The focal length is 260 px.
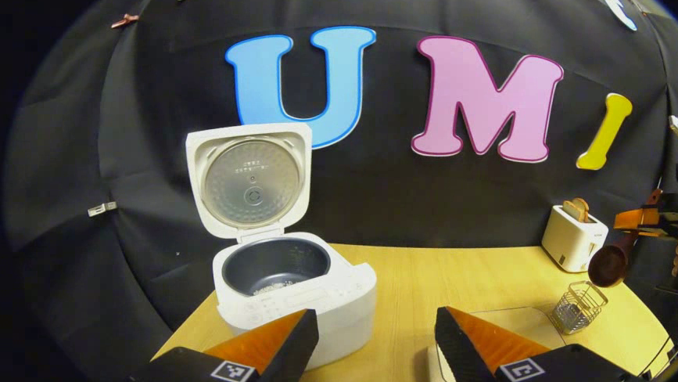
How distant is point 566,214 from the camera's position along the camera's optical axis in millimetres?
493

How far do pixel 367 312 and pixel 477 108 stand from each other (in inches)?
19.49

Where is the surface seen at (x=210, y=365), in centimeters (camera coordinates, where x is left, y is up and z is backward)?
(5.4, -7.4, -6.4)

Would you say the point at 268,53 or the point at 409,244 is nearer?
the point at 268,53

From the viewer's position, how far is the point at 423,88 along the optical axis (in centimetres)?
45.9

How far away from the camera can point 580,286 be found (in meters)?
0.38

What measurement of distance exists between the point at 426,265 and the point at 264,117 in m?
0.59

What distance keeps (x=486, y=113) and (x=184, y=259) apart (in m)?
1.00

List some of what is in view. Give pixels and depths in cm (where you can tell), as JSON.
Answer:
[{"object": "white rice cooker", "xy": [297, 290], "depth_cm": 30.4}, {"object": "wire chopstick holder", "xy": [579, 304]}, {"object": "dark wooden spoon", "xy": [610, 266]}, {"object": "wooden table", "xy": [399, 282], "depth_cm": 55.3}, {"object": "white toaster", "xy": [573, 235], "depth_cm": 44.1}]

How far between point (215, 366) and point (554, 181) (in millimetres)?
774

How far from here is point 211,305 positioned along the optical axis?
1.591 ft

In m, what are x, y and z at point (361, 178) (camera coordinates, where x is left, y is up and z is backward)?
(-0.053, 0.035, -0.589)

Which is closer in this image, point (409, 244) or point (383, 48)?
point (383, 48)

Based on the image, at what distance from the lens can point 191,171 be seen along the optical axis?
399mm

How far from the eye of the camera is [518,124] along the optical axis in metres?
0.45

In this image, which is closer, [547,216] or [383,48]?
[383,48]

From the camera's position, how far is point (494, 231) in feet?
1.99

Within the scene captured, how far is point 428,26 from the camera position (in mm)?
388
